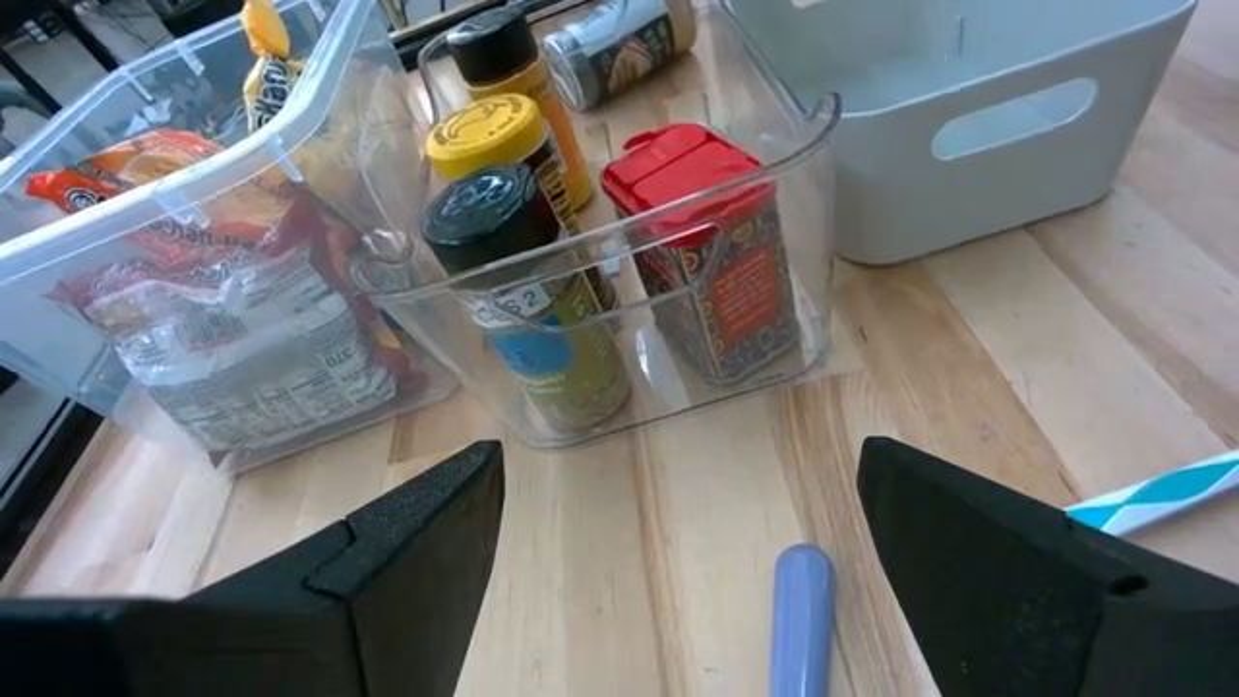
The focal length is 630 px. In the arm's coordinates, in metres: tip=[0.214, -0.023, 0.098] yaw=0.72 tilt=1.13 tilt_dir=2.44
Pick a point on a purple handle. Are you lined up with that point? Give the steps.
Purple handle: at (804, 610)
Going straight down, the gripper lands at: (770, 660)
Gap right in the image ≈ 0.012 m
Gap up in the image ≈ 0.012 m
Image right, in the arm's axes = (cos(yaw), sin(yaw)) = (cos(0.72), sin(0.72)) = (0.752, 0.659)
Image up, in the arm's axes = (-sin(yaw), cos(yaw)) = (-0.659, 0.752)
Move = gap right * image right + gap up * image up = 0.012 * (0.752, 0.659) + 0.012 * (-0.659, 0.752) = (0.001, 0.017) m
Goal = tip + move = (0.214, -0.023) + (0.001, 0.017) = (0.215, -0.006) m
Distance to move = sqrt(0.001^2 + 0.017^2) = 0.017 m
Lined up (within 0.02 m)? 0.017 < 0.02, so yes
